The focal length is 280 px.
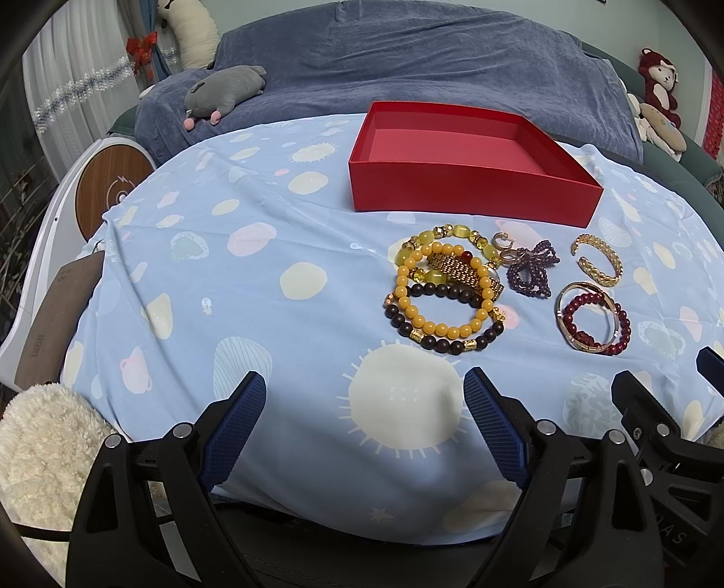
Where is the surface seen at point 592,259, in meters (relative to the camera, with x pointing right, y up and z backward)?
(0.205, 0.031, -0.184)

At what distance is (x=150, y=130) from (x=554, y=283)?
53.98 inches

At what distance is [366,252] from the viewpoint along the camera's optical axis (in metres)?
0.203

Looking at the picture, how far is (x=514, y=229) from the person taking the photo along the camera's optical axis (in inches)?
8.27

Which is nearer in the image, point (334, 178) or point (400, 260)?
point (400, 260)

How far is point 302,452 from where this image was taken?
4.71 inches

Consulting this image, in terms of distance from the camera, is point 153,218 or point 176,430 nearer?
point 176,430

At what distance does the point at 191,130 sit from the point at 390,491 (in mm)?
1266

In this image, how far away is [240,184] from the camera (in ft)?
0.990

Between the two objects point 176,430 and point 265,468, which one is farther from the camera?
point 265,468

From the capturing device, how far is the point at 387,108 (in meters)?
0.353

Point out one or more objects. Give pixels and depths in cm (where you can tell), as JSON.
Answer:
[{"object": "yellow bead bracelet", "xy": [441, 329]}, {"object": "blue-grey throw", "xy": [407, 59], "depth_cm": 89.4}, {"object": "empty red box", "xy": [470, 192], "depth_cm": 21.0}, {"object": "woven gold bangle", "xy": [599, 276]}, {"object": "light blue patterned cloth", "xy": [271, 316], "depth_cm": 17.3}, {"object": "grey plush toy", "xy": [226, 88], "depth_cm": 80.4}]

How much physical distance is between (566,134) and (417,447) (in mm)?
1159

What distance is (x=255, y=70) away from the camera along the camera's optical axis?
0.932 m

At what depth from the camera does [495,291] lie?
16.6 cm

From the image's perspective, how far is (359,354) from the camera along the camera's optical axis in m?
0.153

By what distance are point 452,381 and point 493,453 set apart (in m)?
0.062

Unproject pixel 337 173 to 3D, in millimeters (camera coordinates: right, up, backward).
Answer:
(-28, 137, -292)
